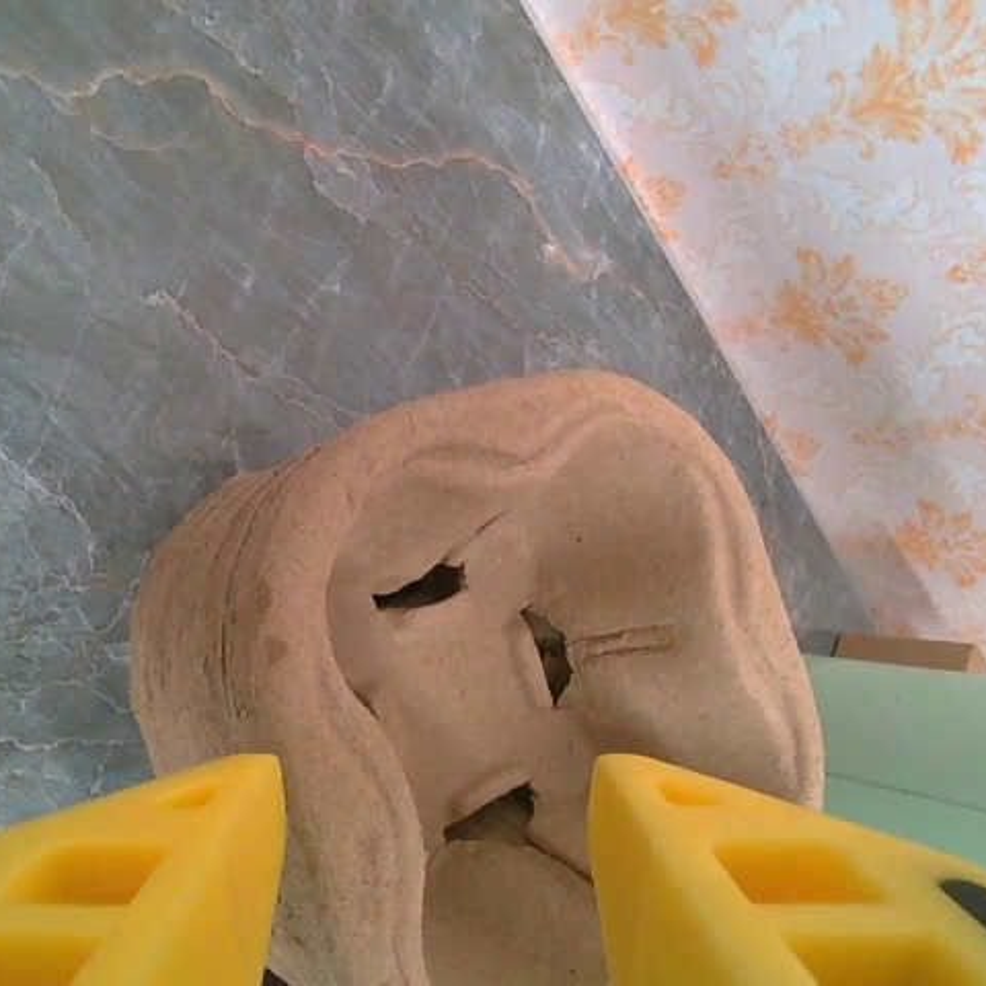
Q1. What side-to-side motion aligns the claw with the brown pulp cup carrier?
A1. Right: 1.4 centimetres.

Q2. Let me know the depth of the brown pulp cup carrier.
A2. 16.2 centimetres.

